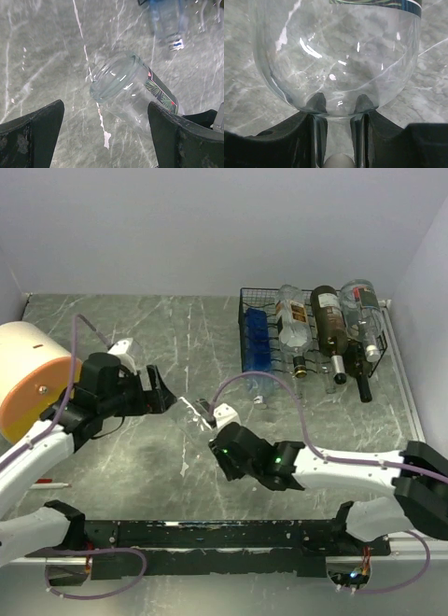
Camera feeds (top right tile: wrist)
Find the distance between point (x=295, y=120) and the camera.
3.7in
What's the camera's distance to point (x=344, y=85)?
5.4in
Estimate, in the real 3D scene, the distance from point (x=409, y=40) to point (x=295, y=120).
4.4in
Which is further into the scene, point (x=409, y=88) or point (x=289, y=131)?
point (x=409, y=88)
Depth order question: does point (x=409, y=40) come after point (x=444, y=99) going away from the camera?
nope
Check whether the distance from the camera to point (x=446, y=26) is below 3in.
nope
